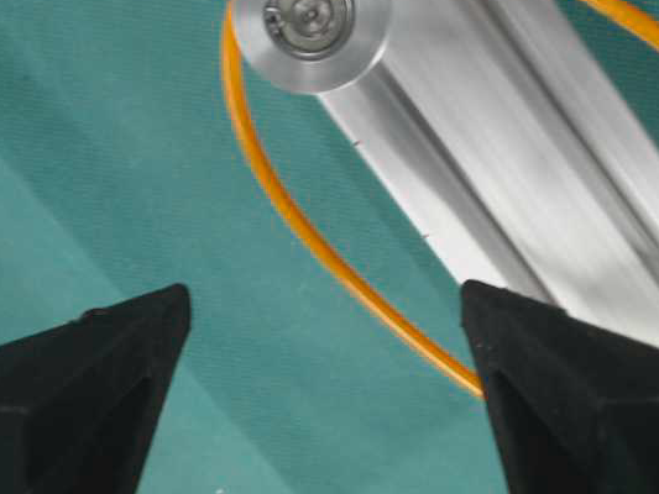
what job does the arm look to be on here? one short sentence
It looks like handling an orange cord or belt around a round metal wheel on a rail.
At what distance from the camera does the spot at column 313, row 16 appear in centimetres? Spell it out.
Sixteen centimetres.
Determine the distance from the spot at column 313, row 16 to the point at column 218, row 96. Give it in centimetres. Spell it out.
Eight centimetres.
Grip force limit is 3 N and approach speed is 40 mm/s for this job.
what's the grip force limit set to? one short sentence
The grip force limit is 3 N.
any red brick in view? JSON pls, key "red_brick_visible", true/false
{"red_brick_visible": false}
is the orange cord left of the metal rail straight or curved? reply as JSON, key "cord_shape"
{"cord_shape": "curved"}
